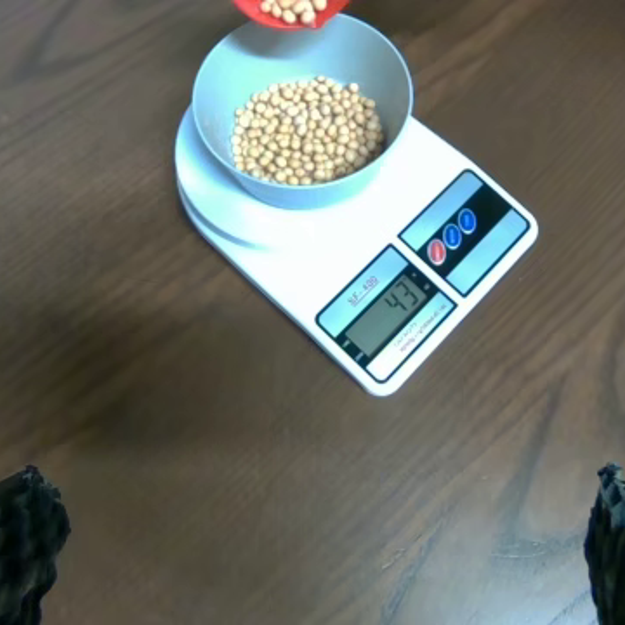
> Estimate the distance from the fingertips to the white scale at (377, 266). Report lengths in m. Leave out the unit.
0.254
> The distance from the gripper fingertips to the bowl at (261, 58) is what? Report lengths in m. Leave out the unit.
0.311
